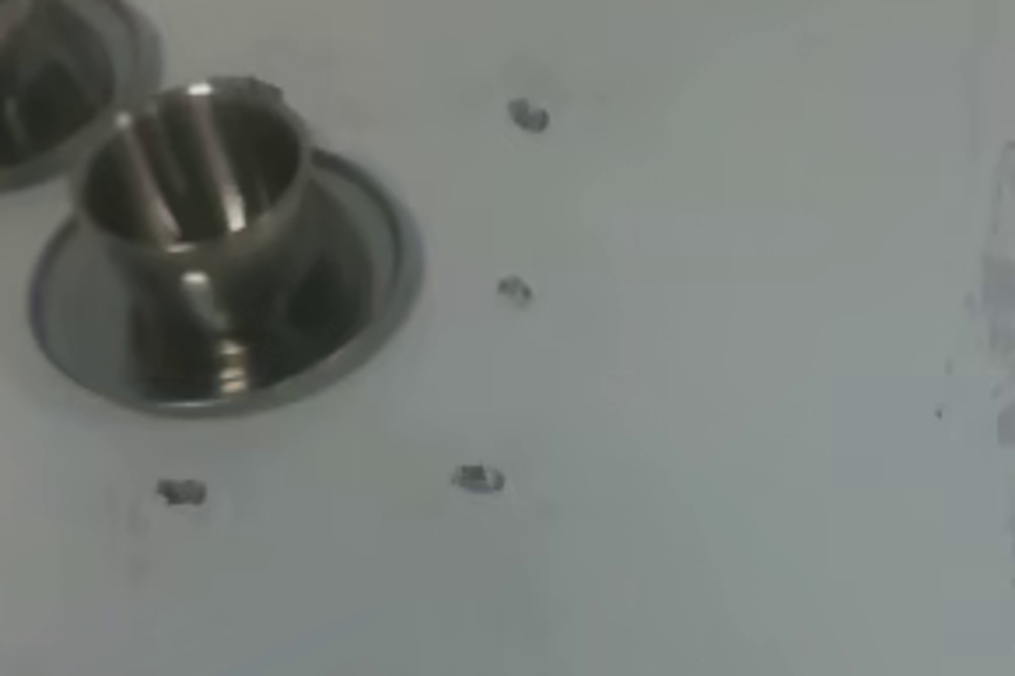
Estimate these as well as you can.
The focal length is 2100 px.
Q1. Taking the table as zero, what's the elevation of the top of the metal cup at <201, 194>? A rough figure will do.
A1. ~4 cm

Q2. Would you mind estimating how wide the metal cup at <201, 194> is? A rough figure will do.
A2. ~5 cm

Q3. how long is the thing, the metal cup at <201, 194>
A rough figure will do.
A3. ~7 cm

